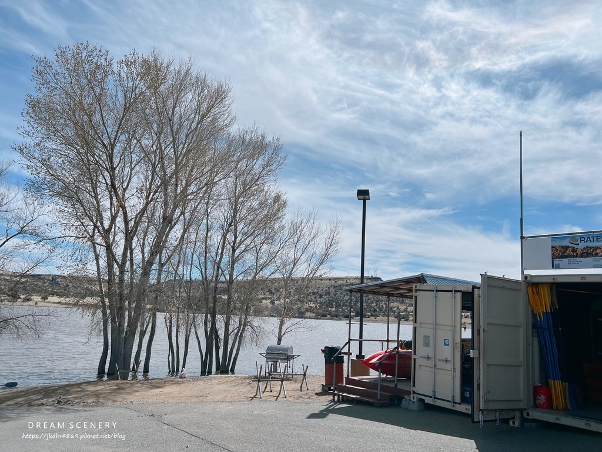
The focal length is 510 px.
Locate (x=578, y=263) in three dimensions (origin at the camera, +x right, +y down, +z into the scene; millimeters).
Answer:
(4805, 657, 8820)

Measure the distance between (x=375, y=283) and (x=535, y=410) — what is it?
510cm

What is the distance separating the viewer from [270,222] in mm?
28391

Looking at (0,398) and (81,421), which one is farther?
(0,398)

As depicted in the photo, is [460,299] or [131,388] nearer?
[460,299]

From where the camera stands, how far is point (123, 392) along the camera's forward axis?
15.3 meters

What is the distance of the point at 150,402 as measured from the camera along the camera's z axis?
42.5 feet

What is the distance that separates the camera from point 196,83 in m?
21.9

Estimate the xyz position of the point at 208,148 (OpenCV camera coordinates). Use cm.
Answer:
(-401, -340, 2220)

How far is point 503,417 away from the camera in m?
9.05

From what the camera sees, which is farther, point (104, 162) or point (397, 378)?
point (104, 162)

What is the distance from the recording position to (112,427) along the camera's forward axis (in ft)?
29.9

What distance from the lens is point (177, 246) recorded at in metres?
21.0

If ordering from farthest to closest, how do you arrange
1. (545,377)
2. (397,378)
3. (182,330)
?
(182,330) > (397,378) > (545,377)

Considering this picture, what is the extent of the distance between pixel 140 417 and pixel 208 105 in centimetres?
1489

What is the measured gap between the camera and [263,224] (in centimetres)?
2827

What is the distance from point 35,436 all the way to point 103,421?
56.0 inches

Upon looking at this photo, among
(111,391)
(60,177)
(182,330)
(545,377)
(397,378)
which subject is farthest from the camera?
(182,330)

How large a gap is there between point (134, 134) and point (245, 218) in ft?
30.6

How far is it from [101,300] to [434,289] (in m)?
14.7

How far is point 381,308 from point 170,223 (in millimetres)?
57222

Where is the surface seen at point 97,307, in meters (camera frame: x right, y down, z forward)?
(-7.92, 3.17, 19.78)

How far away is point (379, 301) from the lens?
7681cm
